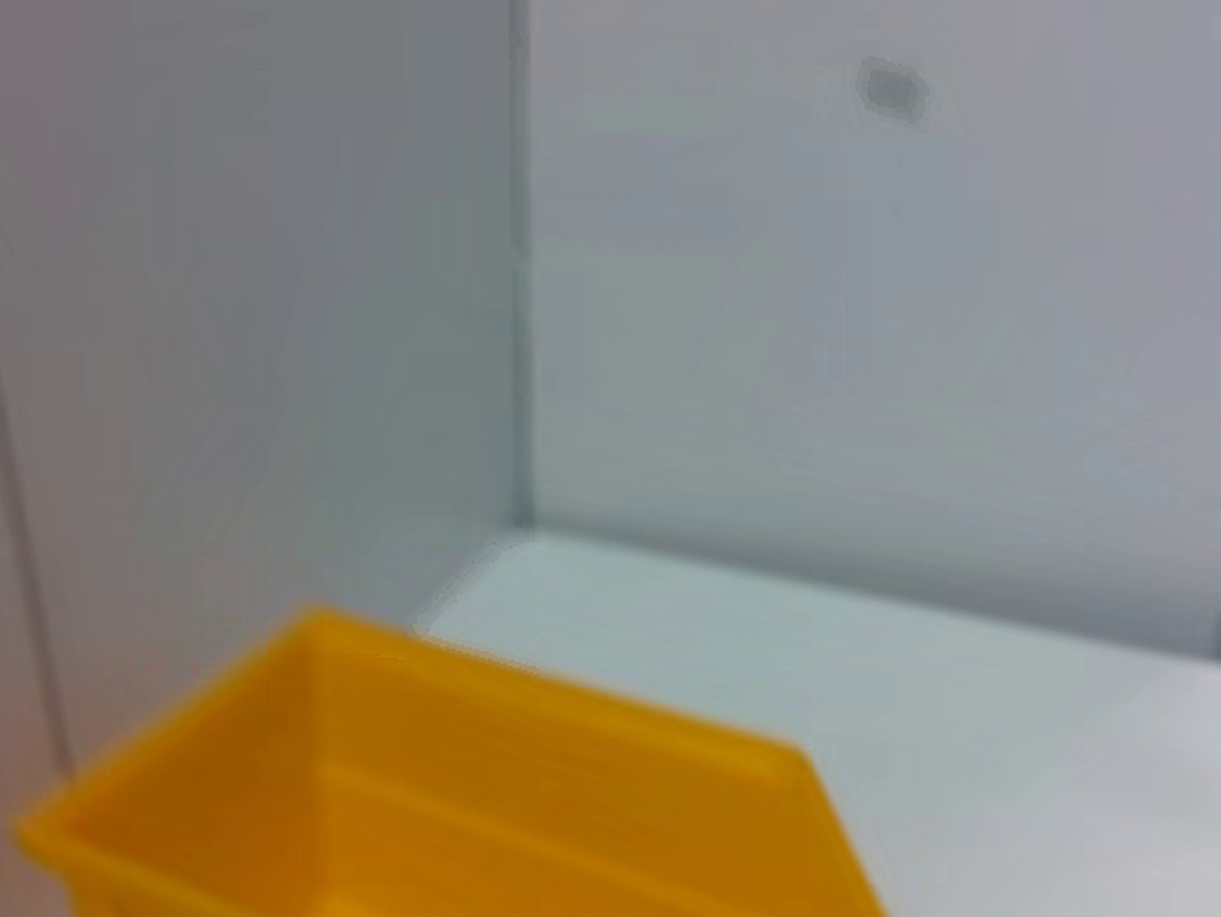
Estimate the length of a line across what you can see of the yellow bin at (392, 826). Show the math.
True span ≈ 23.1 cm
Edges: (30, 815), (832, 815)
Apparent span = 832 - 30 = 802 px
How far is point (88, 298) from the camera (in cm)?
42.2
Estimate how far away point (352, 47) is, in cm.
54.1
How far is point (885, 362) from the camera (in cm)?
70.6
